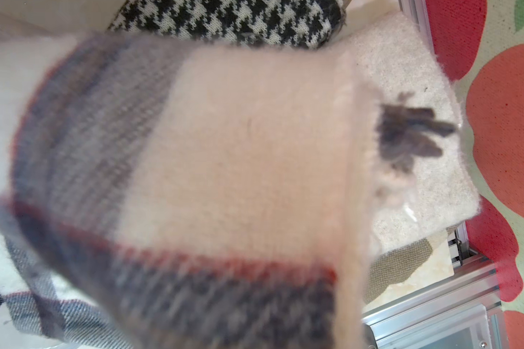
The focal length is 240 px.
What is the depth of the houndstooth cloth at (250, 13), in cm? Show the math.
Real span ≈ 21.8 cm
Edges: (118, 13), (344, 13)
Span in pixels = 344 − 118 = 226 px
Depth = focal length × real span / span in pixels = 240 × 21.8 / 226 = 23.2 cm
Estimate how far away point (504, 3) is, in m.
0.24
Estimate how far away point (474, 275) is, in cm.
38.0
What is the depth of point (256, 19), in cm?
23.7
